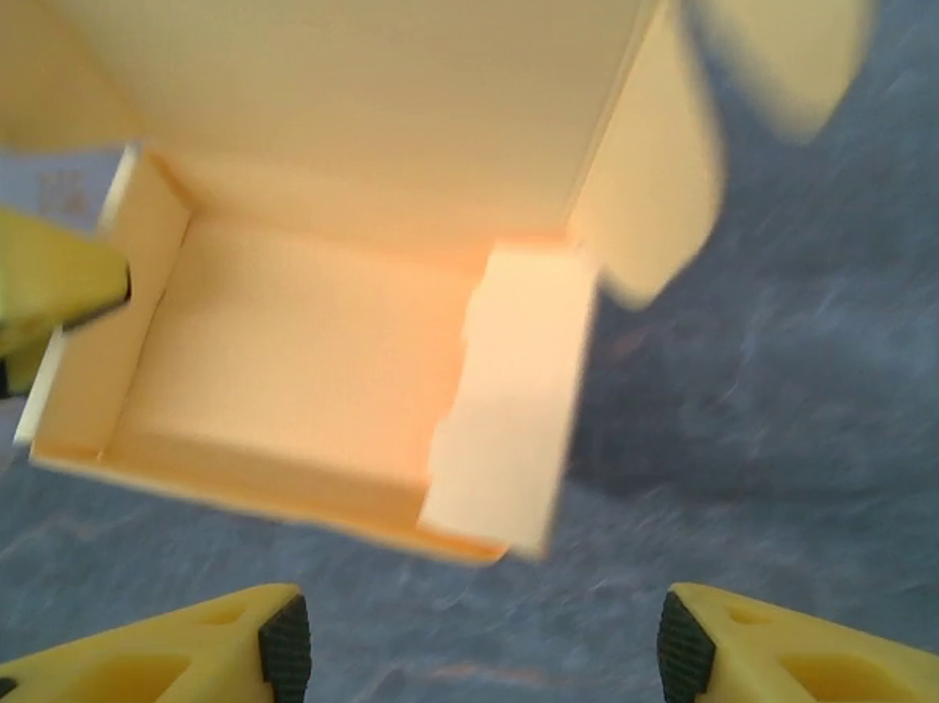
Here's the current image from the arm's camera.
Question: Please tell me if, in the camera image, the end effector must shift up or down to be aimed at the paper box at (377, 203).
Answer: Up.

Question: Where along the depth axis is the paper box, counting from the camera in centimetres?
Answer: 20.6 cm.

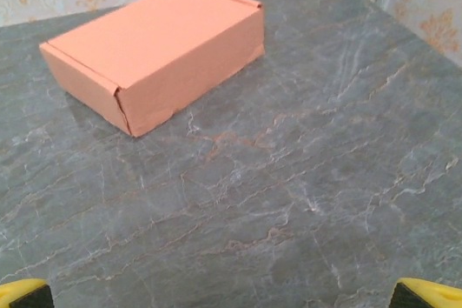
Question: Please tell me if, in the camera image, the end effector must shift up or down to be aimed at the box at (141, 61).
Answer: Up.

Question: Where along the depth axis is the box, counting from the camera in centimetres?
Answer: 23.5 cm.

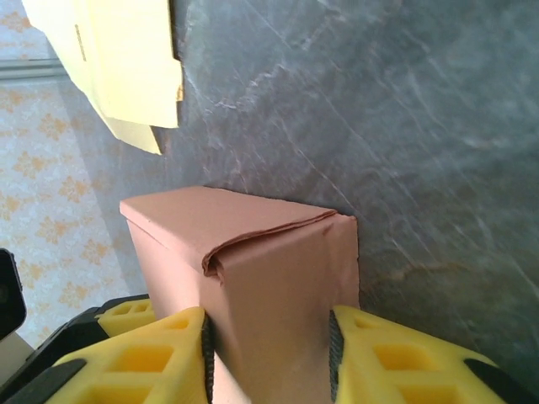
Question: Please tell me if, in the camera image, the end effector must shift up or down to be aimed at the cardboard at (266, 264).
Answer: Up.

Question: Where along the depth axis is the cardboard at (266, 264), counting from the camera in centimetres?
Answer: 7.7 cm.

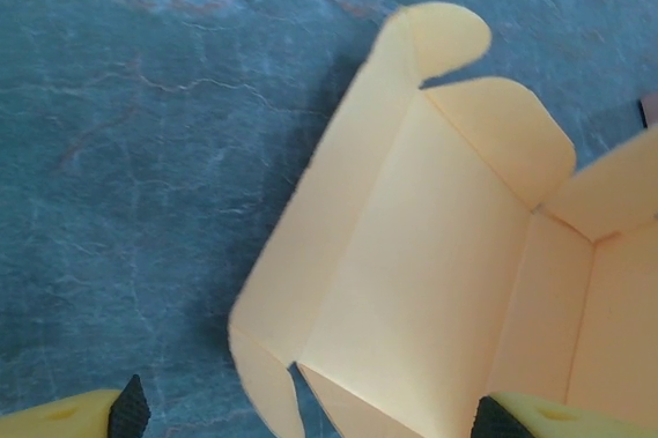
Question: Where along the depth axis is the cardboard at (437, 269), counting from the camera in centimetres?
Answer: 20.2 cm.

